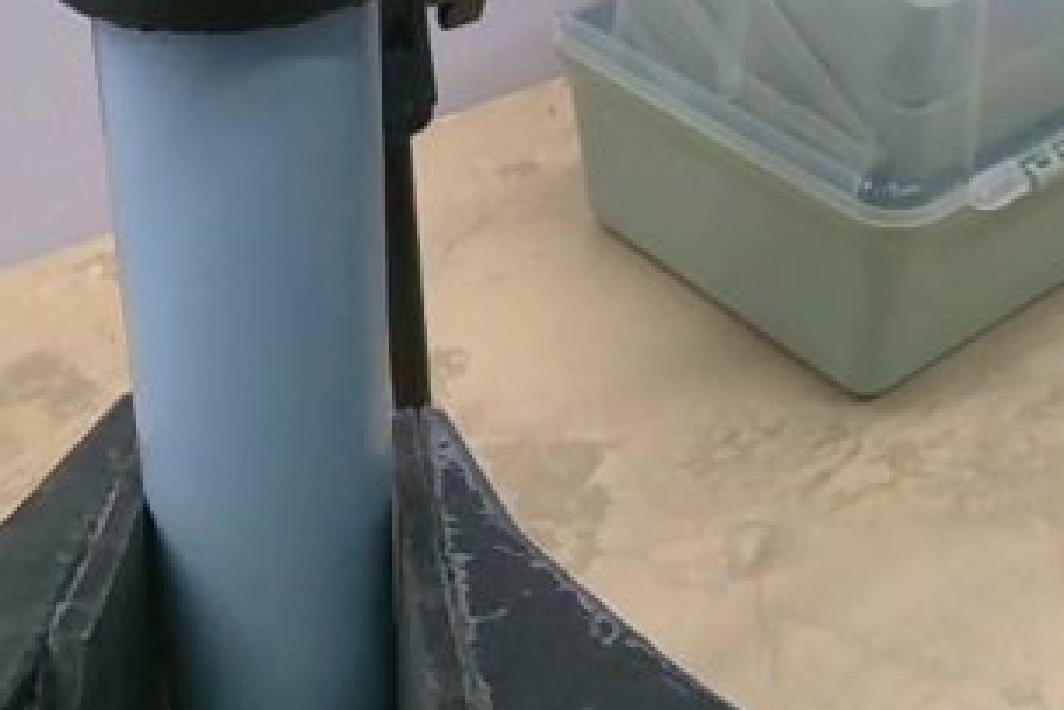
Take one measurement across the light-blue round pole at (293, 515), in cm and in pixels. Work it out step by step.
Real size: about 1.6 cm
Edge pixels: (154, 526), (385, 508)
Size in pixels = sqrt((385 - 154)^2 + (526 - 508)^2) = 232 px
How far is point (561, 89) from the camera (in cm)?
87.3
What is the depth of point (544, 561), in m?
0.099
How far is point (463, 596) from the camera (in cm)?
9.3
